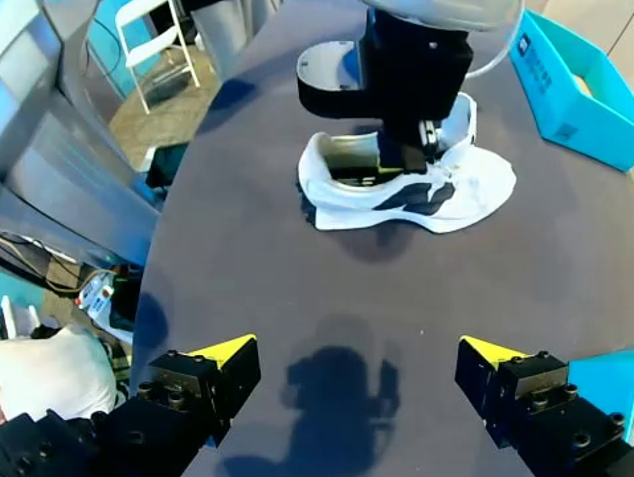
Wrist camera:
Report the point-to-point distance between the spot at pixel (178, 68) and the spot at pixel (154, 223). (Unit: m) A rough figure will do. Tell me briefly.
They're about 1.79 m apart.
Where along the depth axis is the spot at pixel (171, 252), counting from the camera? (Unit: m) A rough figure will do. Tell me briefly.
That's 0.37 m.
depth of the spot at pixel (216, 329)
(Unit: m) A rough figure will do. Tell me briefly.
It's about 0.33 m away.
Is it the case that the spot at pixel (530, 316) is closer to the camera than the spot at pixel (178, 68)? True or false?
true
